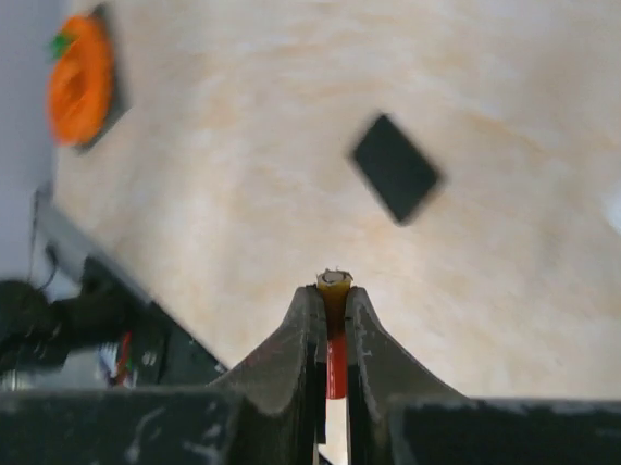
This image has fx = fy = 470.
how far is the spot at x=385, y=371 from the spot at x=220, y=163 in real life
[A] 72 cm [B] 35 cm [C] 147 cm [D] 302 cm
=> B
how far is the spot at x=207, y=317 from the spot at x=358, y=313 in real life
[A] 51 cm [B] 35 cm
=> B
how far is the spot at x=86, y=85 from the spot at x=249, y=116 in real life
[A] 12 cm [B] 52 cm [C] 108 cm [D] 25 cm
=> D
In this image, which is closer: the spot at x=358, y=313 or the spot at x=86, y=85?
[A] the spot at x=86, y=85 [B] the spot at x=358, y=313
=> B
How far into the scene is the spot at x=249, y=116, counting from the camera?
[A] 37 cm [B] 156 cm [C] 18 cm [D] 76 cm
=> A
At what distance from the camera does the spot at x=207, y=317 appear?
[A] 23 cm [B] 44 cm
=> B
